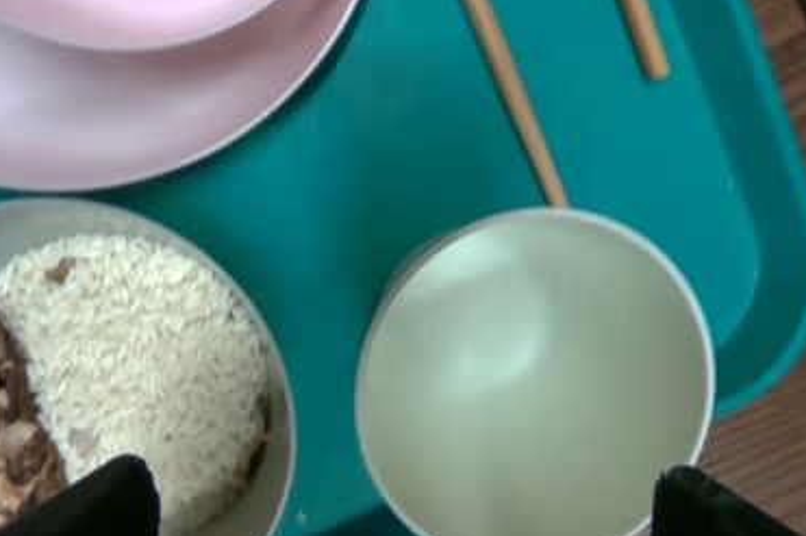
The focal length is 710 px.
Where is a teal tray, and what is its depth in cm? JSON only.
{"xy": [385, 161], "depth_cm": 22.3}
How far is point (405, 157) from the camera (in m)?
0.22
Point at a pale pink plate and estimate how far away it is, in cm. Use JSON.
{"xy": [7, 111], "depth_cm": 19.6}
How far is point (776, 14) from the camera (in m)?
0.23
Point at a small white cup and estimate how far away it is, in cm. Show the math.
Location: (509, 482)
Opposite edges: (359, 389), (713, 389)
Apparent span = 713 - 359 = 354 px
Real span ~ 7.3 cm
Depth = focal length * real span / apparent span = 710 * 7.3 / 354 = 14.6 cm
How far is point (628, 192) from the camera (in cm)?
23.0
